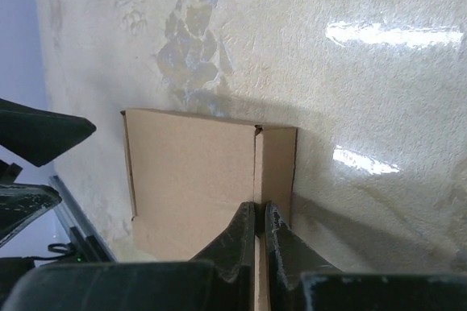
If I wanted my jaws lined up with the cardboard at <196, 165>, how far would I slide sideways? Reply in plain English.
The side-to-side move that centers the gripper on the cardboard at <196, 165> is 3.5 centimeters left.
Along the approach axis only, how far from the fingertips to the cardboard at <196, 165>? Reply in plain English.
Ignoring sideways offset, the cardboard at <196, 165> is ahead of the fingertips along the tool axis by 2.9 centimeters.
